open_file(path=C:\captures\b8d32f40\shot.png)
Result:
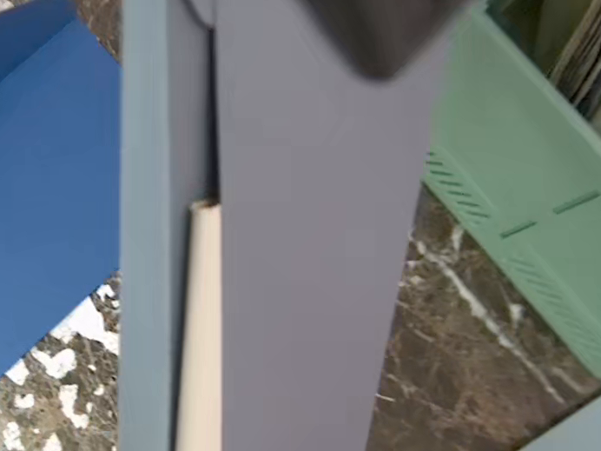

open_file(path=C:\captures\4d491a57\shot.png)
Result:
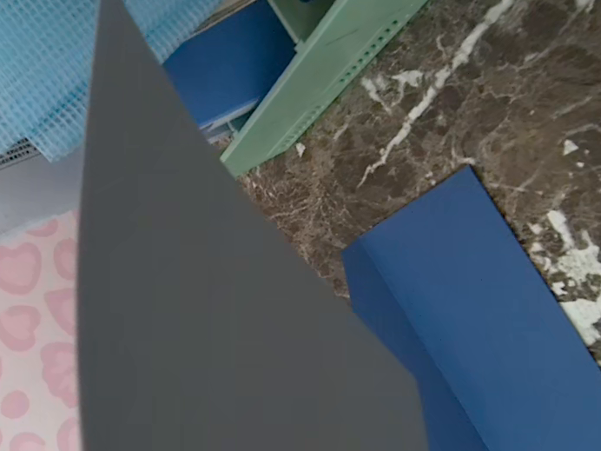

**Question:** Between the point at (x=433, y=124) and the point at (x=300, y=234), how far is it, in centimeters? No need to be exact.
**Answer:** 17 cm or so.

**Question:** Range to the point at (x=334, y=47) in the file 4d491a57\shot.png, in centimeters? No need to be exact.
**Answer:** Roughly 32 cm from the viewpoint.

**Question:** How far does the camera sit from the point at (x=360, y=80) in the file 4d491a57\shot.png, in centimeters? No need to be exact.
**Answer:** Depth: 41 cm.

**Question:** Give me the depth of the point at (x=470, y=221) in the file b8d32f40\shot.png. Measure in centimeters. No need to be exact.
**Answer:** Approximately 33 cm.

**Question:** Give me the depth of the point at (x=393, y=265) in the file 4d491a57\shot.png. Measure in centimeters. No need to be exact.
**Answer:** The camera is 45 cm from the point at (x=393, y=265) in the file 4d491a57\shot.png.

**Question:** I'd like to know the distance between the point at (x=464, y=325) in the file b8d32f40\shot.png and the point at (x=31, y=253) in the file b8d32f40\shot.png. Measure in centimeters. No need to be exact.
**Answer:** Just about 22 cm.

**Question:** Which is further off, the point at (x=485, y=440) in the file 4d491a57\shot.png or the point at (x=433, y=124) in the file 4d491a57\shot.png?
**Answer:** It's the point at (x=485, y=440) in the file 4d491a57\shot.png.

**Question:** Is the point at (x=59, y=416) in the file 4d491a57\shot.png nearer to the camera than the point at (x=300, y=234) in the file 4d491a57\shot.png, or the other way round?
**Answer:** The point at (x=300, y=234) in the file 4d491a57\shot.png is nearer the lens.

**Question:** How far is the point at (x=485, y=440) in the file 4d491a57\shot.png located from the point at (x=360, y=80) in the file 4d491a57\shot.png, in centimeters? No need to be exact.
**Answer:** Estimated: 25 cm.

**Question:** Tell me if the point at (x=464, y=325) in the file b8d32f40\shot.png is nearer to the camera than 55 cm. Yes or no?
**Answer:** yes

